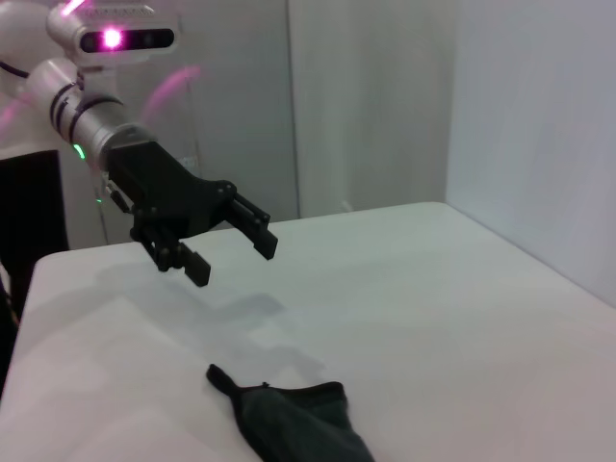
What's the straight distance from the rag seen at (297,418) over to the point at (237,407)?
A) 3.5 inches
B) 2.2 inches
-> B
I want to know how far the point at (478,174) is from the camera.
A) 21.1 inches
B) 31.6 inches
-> B
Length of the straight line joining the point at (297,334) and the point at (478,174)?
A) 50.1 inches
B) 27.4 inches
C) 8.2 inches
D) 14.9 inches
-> D
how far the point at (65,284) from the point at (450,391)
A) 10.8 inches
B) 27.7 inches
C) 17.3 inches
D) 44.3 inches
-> C
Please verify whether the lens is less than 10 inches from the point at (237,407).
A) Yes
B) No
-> B
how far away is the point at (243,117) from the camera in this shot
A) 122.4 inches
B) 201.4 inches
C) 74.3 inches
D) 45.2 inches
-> C
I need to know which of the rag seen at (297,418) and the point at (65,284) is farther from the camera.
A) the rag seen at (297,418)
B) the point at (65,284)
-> B
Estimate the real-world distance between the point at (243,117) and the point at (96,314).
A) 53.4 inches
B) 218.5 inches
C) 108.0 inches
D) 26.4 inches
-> A
